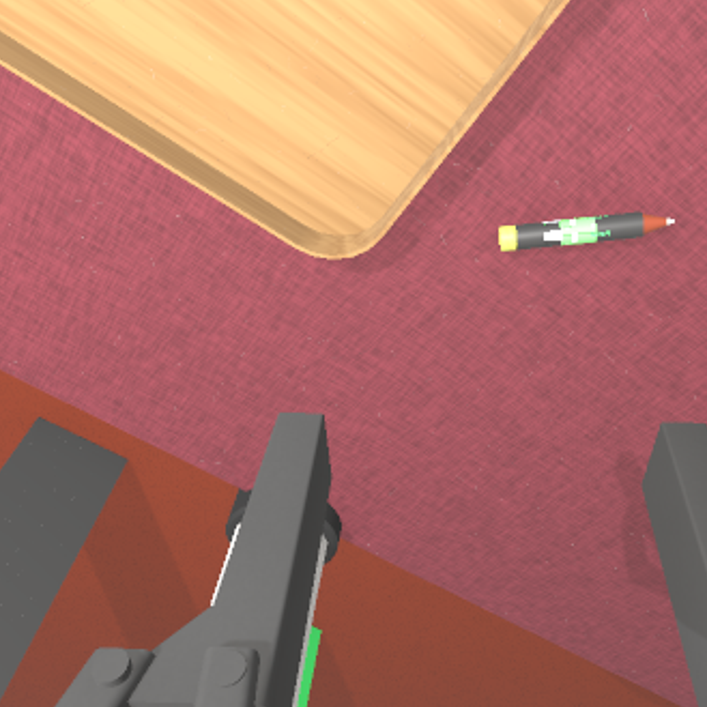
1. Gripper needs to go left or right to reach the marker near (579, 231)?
Right, judging by the image.
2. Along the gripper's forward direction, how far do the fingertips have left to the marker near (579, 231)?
25 cm.
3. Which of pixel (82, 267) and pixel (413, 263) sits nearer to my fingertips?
It would be pixel (413, 263).
